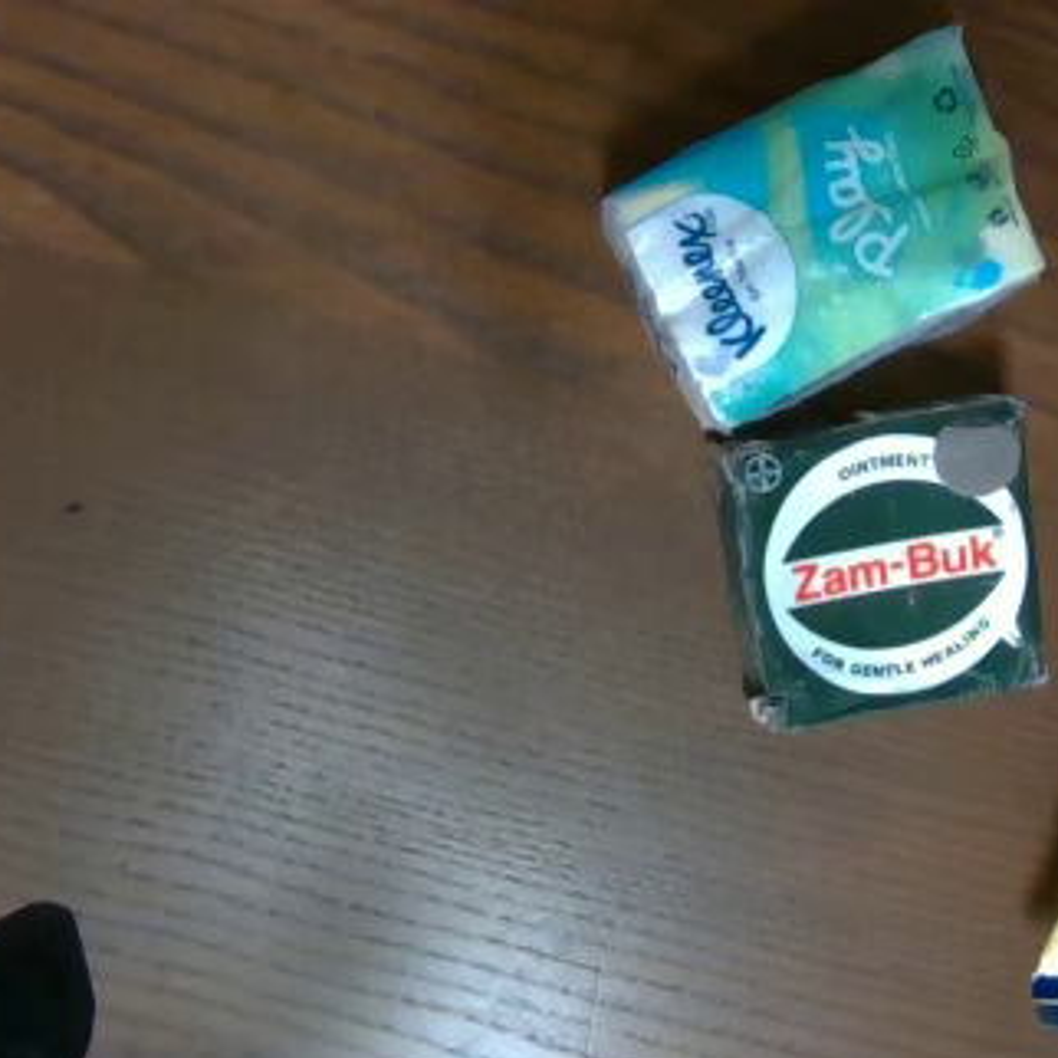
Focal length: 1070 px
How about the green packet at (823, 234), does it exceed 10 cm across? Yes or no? no
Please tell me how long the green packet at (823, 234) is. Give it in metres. The object referred to as the green packet at (823, 234) is roughly 0.076 m long.
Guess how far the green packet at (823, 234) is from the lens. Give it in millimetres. The depth of the green packet at (823, 234) is 203 mm.
